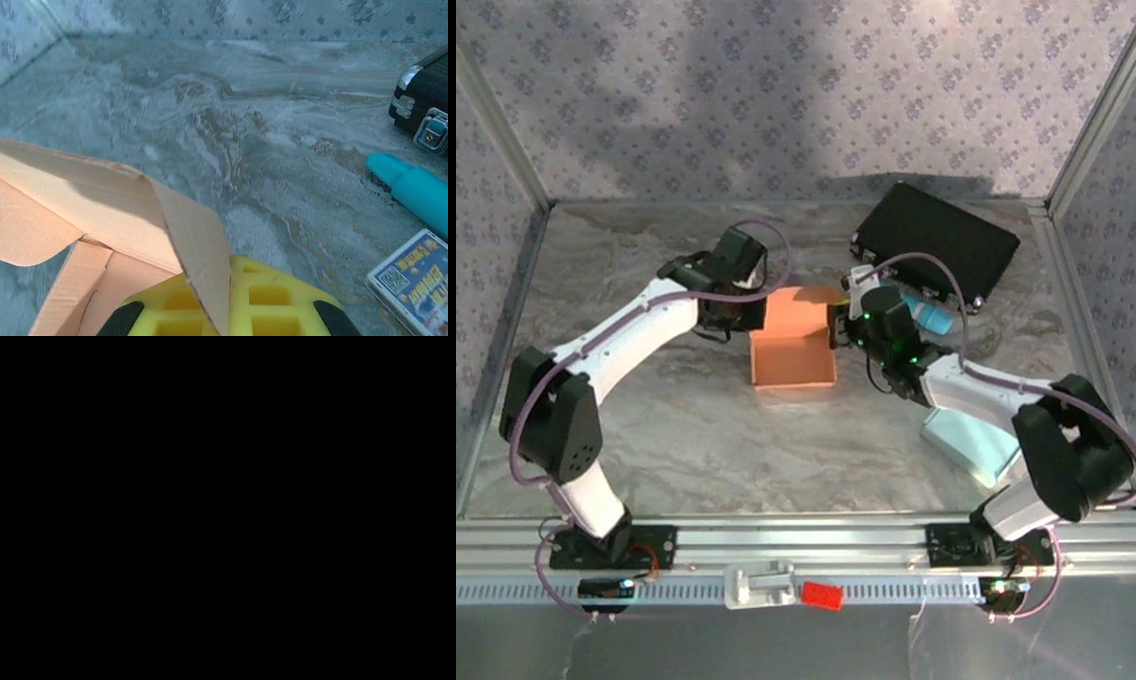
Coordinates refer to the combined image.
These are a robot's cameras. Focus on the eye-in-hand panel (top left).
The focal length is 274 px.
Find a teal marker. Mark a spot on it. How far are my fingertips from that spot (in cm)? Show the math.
Where the fingertips would meet: at (228, 271), depth ≈ 9.3 cm
Teal marker: at (413, 184), depth ≈ 21.1 cm
Ahead = object depth - fingertip depth = 21.1 - 9.3 = 11.8 cm
Right of the fingertips ≈ 14.6 cm
Down from the fingertips ≈ -2.2 cm
Total distance = √(ahead² + right² + down²) = √(11.8² + 14.6² + (-2.2)²) = 18.9 cm
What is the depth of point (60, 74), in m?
0.527
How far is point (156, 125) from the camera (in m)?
0.368
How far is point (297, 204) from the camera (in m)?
0.254
